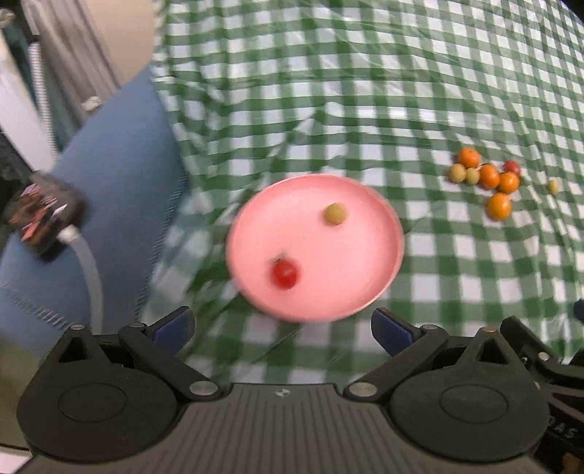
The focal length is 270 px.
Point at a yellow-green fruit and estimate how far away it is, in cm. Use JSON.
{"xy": [335, 214], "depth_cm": 32.5}
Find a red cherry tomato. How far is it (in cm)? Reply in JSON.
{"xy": [284, 269], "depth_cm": 28.5}
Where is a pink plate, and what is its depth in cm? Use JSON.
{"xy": [349, 262], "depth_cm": 30.5}
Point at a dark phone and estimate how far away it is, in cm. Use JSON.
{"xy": [57, 199], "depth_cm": 20.1}
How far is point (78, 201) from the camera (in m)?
0.202
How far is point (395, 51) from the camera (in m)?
0.406
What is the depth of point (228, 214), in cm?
34.1
